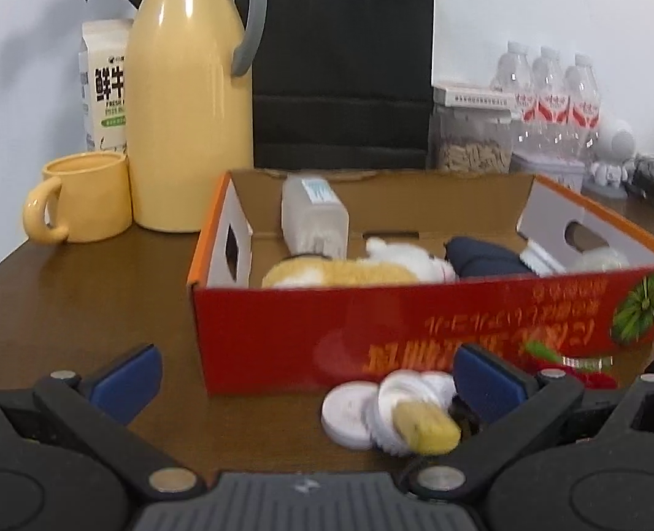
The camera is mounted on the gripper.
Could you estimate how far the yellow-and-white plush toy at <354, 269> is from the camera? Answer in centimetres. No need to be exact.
around 27 cm
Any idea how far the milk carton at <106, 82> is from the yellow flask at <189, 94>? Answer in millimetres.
around 148 mm
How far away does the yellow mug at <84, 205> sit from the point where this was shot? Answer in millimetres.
around 409 mm
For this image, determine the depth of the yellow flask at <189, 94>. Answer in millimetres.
around 399 mm
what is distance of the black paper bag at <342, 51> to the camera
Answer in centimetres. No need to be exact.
around 53 cm
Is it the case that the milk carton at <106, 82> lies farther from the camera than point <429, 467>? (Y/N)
Y
